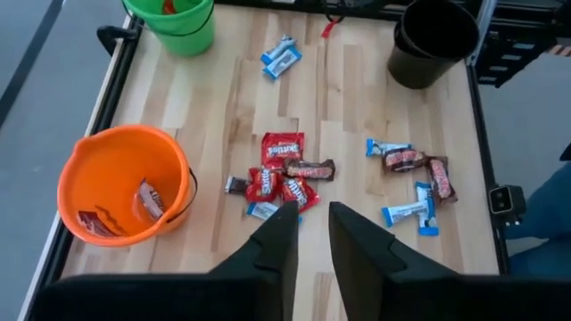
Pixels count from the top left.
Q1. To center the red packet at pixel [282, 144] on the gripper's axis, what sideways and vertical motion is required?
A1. left by 0.022 m and down by 0.097 m

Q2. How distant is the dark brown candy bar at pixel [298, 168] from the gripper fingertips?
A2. approximately 0.409 m

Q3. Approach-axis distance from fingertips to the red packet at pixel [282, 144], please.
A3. approximately 0.429 m

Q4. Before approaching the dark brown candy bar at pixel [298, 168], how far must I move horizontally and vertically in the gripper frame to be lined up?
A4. right by 0.007 m and down by 0.131 m

